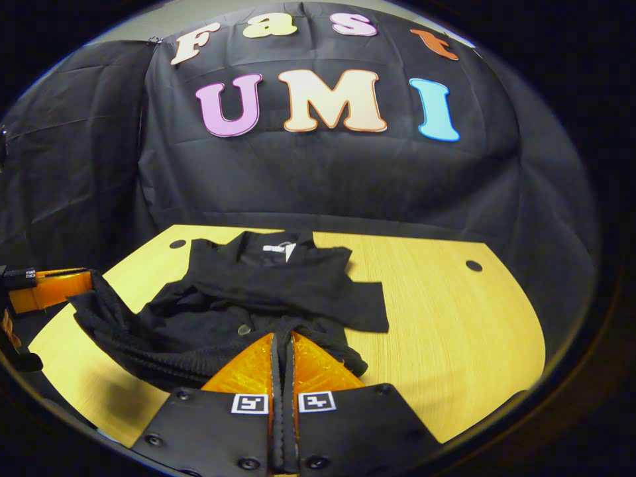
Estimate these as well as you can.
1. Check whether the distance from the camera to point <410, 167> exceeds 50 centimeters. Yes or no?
Yes.
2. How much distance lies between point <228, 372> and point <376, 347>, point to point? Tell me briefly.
Looks like 22.9 centimeters.
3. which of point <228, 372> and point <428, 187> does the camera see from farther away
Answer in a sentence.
Point <428, 187> is farther.
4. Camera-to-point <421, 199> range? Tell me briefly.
Somewhere near 75.4 centimeters.
